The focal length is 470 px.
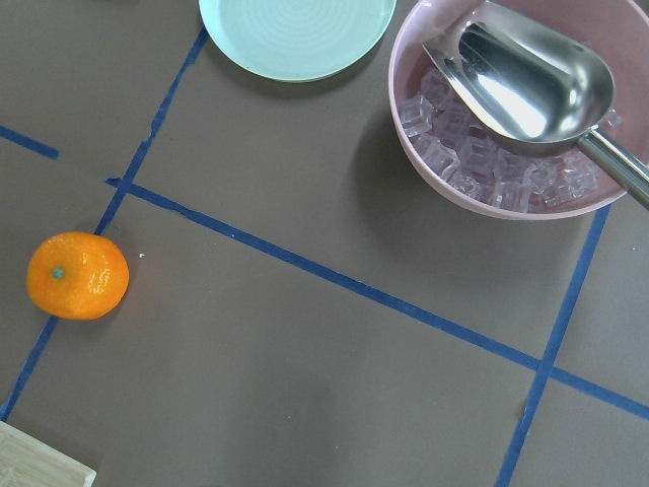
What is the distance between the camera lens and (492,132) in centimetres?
33.5

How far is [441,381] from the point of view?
389 mm

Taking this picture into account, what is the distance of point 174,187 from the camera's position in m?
0.429

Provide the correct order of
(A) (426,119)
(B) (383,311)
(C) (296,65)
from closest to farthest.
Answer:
(A) (426,119), (B) (383,311), (C) (296,65)

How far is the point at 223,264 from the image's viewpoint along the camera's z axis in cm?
41.5

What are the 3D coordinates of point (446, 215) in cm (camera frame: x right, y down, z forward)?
(10.6, -2.3, 41.2)

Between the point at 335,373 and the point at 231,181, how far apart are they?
0.194m

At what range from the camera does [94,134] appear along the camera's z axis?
441 mm

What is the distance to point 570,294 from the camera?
1.299 feet

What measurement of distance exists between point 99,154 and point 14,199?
0.089 m

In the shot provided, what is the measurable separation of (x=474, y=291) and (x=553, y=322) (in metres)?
0.069

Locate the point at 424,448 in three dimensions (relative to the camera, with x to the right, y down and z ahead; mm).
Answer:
(80, 169, 382)

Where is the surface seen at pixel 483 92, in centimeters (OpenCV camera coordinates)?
(11.7, -11.0, 34.7)

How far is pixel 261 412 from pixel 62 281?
18.9 cm

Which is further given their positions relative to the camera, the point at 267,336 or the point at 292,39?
the point at 292,39

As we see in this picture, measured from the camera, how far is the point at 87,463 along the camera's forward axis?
39.3 cm

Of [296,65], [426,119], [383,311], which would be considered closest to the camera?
[426,119]

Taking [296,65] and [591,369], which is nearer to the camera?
[591,369]

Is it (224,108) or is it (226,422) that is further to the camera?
(224,108)

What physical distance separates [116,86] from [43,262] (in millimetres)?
184

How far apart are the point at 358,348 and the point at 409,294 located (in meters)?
0.063

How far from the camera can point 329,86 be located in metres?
0.438

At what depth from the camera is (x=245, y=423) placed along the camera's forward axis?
1.286ft
